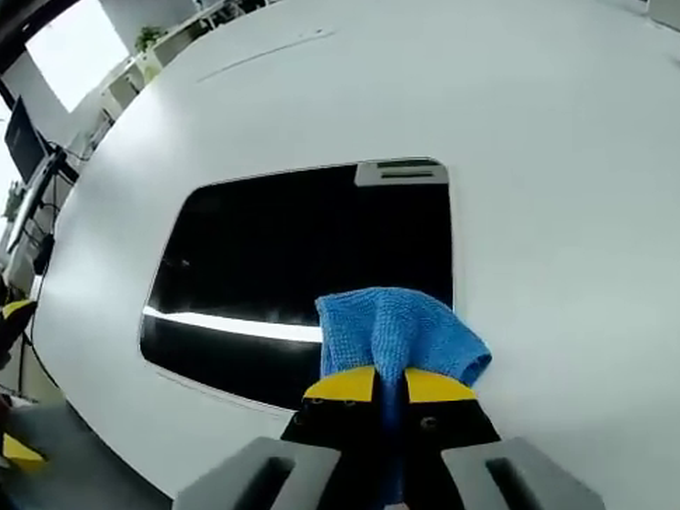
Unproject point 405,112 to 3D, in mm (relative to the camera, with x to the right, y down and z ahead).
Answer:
(53, -120, 223)

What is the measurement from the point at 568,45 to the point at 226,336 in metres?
0.501

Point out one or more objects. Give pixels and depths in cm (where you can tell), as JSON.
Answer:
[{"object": "blue woven cleaning cloth", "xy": [396, 334], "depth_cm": 11.2}, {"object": "white oval table", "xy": [568, 149], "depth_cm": 16.2}, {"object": "dark rectangular mirror", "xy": [288, 275]}]

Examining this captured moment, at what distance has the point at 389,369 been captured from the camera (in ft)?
0.348

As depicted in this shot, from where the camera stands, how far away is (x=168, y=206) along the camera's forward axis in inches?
10.47

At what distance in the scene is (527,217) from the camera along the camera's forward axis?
0.151m

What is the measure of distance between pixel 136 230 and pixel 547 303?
36.8 cm

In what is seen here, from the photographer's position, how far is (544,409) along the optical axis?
0.106 metres

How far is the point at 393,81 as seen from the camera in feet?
0.827

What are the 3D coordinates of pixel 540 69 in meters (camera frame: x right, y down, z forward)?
(0.208, -0.198, 0.213)

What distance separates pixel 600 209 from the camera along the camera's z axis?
136 mm

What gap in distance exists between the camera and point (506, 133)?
0.184m

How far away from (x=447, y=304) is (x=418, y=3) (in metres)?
0.555

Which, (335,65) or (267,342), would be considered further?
(335,65)

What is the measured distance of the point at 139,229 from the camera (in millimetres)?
268

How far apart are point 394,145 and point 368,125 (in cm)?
3.7

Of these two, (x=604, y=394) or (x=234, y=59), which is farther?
(x=234, y=59)

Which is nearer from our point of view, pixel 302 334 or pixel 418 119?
pixel 302 334
